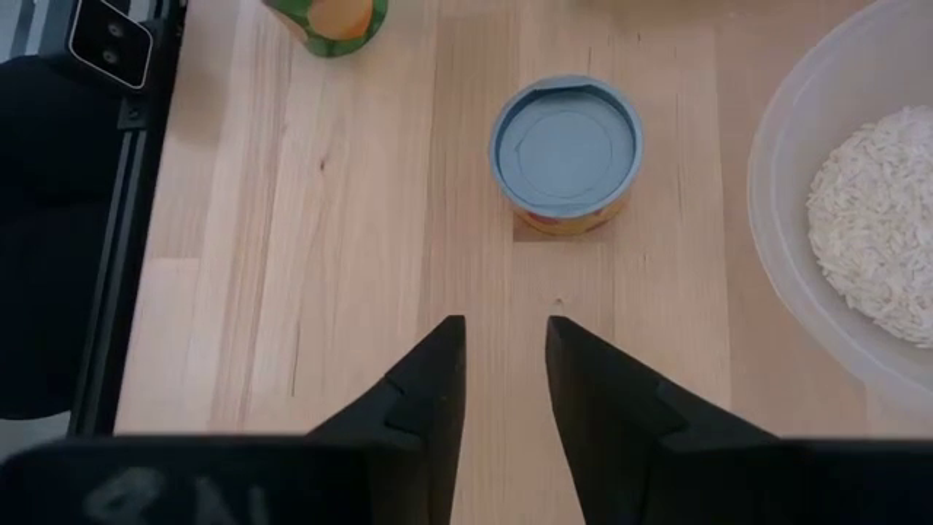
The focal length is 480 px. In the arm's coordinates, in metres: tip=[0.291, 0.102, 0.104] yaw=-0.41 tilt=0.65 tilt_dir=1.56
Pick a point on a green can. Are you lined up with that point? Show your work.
Green can: at (336, 24)
Spot straight below the gripper: (560, 359)
Gap right in the image ≈ -0.108 m
Gap up in the image ≈ 0.176 m
Image right, in the arm's axes = (cos(yaw), sin(yaw)) = (cos(-0.41), sin(-0.41)) = (0.917, -0.399)
Image up, in the arm's axes = (-sin(yaw), cos(yaw)) = (0.399, 0.917)
Move = gap right × image right + gap up × image up = -0.108 × (0.917, -0.399) + 0.176 × (0.399, 0.917) = (-0.029, 0.204) m
New position = tip + move = (0.291, 0.102) + (-0.029, 0.204) = (0.262, 0.306) m
Length of the move = √((-0.029)² + 0.204²) = 0.206 m
Lined up (within 0.02 m)? 0.206 ≥ 0.02, so no
